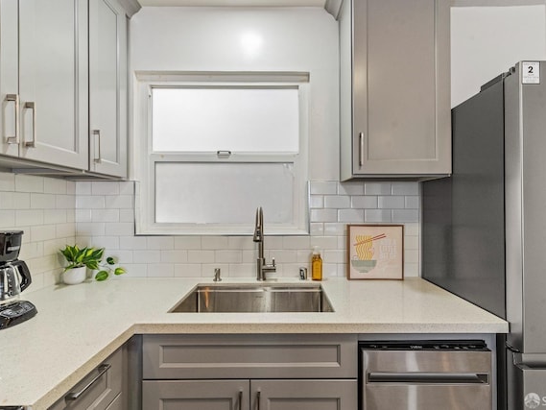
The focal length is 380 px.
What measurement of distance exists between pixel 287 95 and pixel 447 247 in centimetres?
121

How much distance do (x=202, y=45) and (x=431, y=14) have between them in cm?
119

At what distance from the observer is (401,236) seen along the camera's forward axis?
2.11 meters

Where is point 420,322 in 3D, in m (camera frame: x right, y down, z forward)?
(0.53, 0.42, 1.36)

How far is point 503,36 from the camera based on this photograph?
80.3 inches

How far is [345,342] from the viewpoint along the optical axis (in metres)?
1.38

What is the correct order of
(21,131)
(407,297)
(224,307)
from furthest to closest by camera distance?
(224,307) → (407,297) → (21,131)

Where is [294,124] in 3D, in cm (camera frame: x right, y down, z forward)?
(13, -47, 225)

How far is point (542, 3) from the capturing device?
202cm

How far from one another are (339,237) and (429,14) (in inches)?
46.3

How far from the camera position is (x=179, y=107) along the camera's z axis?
2254 millimetres

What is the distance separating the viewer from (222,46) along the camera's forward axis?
7.05 ft

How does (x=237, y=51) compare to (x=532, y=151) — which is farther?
(x=237, y=51)

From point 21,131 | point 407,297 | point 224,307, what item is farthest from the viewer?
point 224,307

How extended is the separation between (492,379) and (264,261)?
1.15m

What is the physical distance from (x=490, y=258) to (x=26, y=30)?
1.78m

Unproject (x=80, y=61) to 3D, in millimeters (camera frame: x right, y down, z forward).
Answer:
(-790, -587, 1598)

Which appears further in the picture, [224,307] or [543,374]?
[224,307]

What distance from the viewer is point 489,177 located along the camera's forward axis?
1407 mm

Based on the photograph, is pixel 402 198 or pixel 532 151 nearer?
pixel 532 151

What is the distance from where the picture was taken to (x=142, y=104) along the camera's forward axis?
2224 millimetres

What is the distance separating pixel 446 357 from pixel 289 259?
38.6 inches

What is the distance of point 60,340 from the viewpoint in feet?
3.85
